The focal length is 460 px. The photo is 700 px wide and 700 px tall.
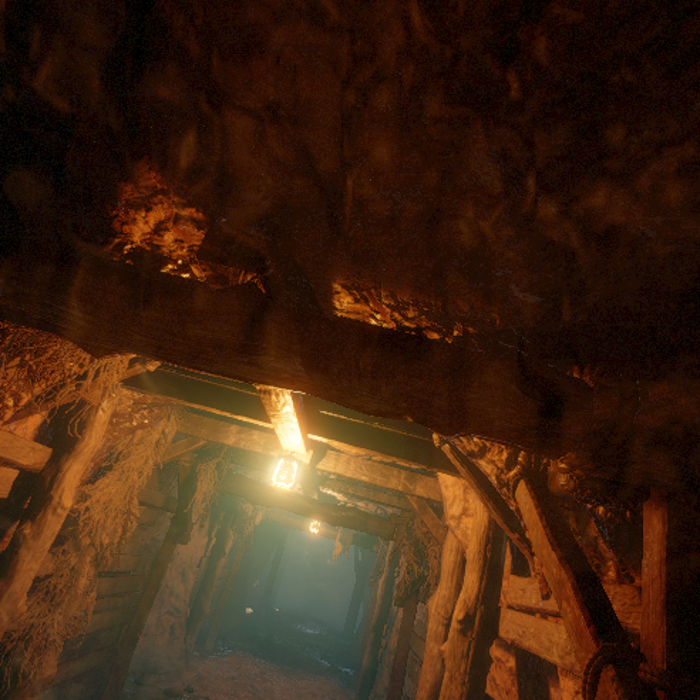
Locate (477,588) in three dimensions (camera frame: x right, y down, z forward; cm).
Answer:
(115, 217, 396)

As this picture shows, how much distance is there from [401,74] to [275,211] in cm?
89

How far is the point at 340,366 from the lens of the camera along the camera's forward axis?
1.76m

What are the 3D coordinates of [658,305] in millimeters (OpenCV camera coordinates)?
(1407, -196, 2091)

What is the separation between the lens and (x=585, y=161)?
1.61 metres

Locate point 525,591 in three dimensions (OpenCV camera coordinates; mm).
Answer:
(1392, 1920, 3469)

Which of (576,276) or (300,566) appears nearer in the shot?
(576,276)

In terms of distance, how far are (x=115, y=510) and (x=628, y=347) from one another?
216 inches

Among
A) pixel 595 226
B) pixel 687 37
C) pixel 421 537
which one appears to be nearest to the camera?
pixel 687 37

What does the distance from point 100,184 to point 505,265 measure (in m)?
2.02

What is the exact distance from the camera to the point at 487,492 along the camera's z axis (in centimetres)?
365

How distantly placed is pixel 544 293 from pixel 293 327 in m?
1.23

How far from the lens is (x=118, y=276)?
191 cm

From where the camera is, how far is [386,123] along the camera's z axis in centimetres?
166

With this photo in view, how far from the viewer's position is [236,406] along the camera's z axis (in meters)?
4.41

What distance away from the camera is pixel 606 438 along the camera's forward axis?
1631 millimetres

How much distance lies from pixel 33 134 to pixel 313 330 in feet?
5.35

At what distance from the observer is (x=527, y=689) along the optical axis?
375 cm

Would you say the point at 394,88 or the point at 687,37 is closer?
the point at 687,37

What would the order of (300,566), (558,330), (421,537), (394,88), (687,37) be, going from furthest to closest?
(300,566) → (421,537) → (558,330) → (394,88) → (687,37)

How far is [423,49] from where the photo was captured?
1.43 meters

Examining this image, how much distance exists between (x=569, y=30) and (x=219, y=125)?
1236 millimetres
